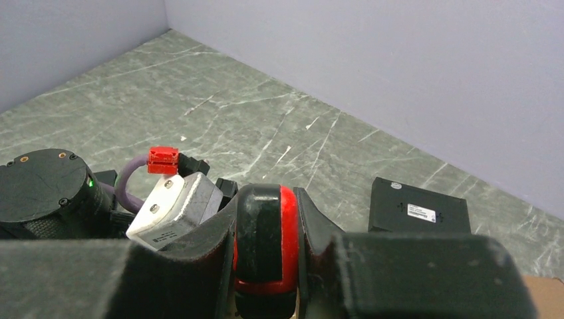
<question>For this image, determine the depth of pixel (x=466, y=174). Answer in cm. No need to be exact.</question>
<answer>56 cm</answer>
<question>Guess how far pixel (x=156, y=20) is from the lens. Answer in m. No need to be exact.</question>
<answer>0.78 m</answer>
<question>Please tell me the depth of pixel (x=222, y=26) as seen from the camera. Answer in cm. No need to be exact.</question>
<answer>70 cm</answer>
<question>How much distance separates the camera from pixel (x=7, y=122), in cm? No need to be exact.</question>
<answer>55 cm</answer>
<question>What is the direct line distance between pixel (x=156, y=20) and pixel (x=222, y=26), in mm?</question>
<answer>220 mm</answer>
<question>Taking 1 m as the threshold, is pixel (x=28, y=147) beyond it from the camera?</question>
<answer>no</answer>
